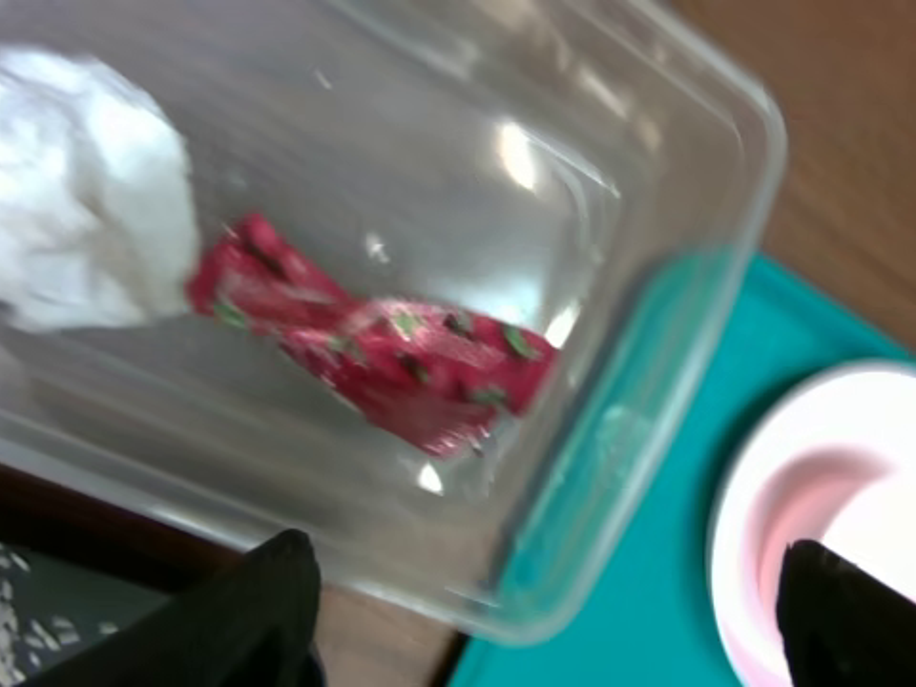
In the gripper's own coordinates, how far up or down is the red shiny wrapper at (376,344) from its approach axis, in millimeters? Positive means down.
26
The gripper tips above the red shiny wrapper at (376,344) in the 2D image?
no
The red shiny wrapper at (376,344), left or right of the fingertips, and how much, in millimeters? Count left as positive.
62
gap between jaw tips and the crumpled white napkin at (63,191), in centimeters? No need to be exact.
20
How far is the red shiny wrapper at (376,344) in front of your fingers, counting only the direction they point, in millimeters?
130
